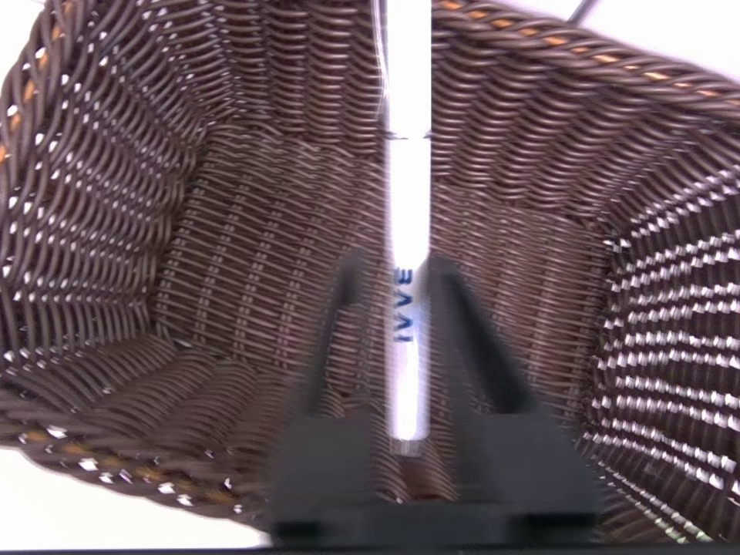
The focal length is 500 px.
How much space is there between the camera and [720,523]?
18.1cm

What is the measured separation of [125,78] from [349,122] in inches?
4.19

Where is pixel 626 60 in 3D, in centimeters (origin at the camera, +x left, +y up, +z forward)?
(-10.0, 8.5, 19.6)

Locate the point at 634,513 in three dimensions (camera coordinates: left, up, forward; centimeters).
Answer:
(-10.8, -9.6, 20.3)

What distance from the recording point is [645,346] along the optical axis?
0.796 feet

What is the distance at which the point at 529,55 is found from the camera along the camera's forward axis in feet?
0.64

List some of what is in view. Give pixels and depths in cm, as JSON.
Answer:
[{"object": "white pen", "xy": [408, 208], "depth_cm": 12.6}]

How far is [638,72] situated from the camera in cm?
19.6

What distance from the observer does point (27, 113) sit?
164mm

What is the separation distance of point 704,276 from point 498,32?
0.466 ft

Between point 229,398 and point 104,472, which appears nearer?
point 104,472

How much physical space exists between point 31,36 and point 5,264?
3.11 inches

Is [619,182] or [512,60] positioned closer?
[512,60]

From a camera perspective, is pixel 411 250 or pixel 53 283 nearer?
pixel 411 250

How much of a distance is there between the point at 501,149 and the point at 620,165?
56mm

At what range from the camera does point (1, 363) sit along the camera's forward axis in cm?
16.1

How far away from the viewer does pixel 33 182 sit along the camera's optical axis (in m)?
0.17

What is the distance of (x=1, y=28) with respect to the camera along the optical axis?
0.28 meters
